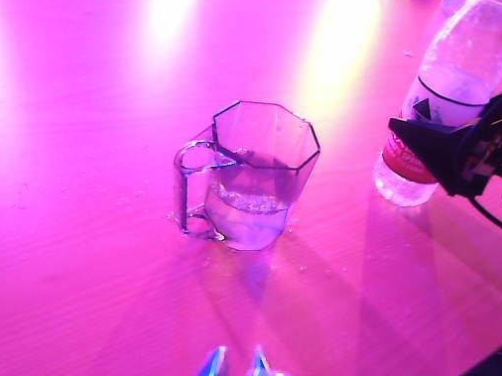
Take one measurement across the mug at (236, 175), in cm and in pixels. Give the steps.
Actual size ≈ 12.2 cm
Edges: (208, 237), (271, 103)
Apparent size = √((271 - 208)² + (237 - 103)²) = 148 px
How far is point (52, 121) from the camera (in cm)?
44.2
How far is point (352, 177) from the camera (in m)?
0.489
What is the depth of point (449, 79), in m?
0.383
